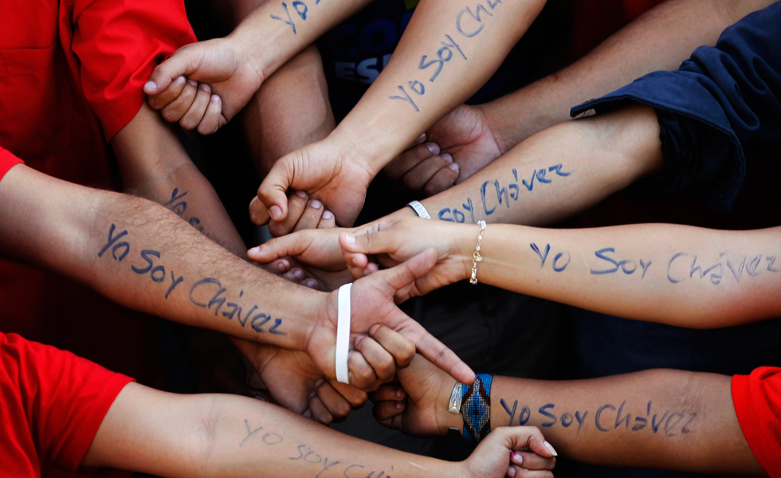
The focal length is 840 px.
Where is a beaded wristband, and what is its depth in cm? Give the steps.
Pixel: (476, 409)
Edges: (473, 446), (480, 374)
Size in the image = sqrt((480 - 473)^2 + (446 - 374)^2) = 72 px
Actual size: about 6.4 cm
Depth = focal length * actual size / size in the image = 840 * 6.4 / 72 = 74.7 cm
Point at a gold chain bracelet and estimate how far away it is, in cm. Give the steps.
Pixel: (476, 253)
Edges: (472, 284), (482, 221)
Size in the image = sqrt((482 - 472)^2 + (284 - 221)^2) = 64 px
Actual size: about 5.6 cm
Depth = focal length * actual size / size in the image = 840 * 5.6 / 64 = 73.5 cm
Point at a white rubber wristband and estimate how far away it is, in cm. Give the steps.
Pixel: (343, 331)
Edges: (342, 382), (345, 284)
Size in the image = sqrt((345 - 342)^2 + (382 - 284)^2) = 98 px
Actual size: about 8.1 cm
Depth = focal length * actual size / size in the image = 840 * 8.1 / 98 = 69.4 cm
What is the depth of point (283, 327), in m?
0.717
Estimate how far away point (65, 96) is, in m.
0.813
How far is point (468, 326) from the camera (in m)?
0.842
